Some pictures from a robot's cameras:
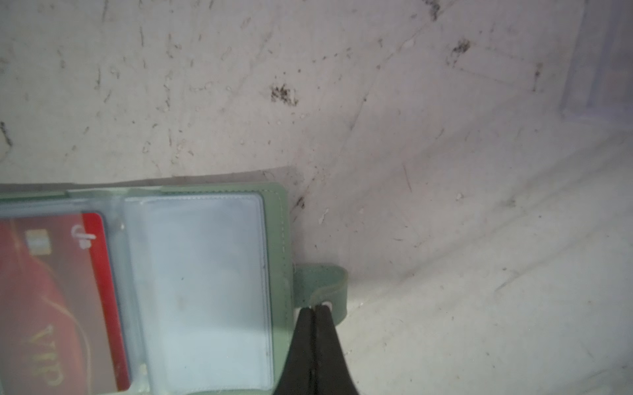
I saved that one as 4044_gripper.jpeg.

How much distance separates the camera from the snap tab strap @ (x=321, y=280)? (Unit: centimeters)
About 12 cm.

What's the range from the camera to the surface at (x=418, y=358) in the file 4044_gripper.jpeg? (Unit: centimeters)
About 13 cm.

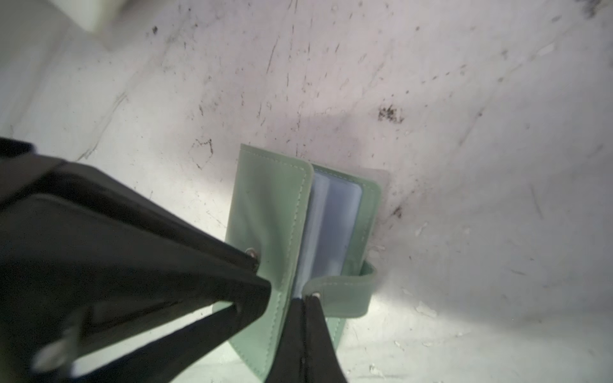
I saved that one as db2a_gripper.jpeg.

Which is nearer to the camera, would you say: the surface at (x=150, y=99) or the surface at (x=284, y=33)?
The surface at (x=284, y=33).

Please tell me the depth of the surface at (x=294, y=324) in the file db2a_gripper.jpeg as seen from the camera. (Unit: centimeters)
About 8 cm.

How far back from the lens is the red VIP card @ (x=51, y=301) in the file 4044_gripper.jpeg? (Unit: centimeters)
About 11 cm.

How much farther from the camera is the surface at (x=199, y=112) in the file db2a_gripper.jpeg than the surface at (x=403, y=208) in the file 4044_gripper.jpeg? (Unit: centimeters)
5 cm.

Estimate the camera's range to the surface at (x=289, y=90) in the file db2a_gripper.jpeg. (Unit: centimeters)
About 14 cm.

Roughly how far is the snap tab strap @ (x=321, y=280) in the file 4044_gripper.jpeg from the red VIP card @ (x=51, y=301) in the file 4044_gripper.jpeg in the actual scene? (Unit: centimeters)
About 13 cm.

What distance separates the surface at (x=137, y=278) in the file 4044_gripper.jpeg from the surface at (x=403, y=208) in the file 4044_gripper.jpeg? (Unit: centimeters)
About 14 cm.

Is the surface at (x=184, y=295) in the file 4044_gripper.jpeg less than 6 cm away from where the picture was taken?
No.

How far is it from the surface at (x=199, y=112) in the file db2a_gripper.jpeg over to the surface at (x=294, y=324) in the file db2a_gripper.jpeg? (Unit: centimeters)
About 15 cm.

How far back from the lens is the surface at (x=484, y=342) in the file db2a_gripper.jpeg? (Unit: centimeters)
About 10 cm.

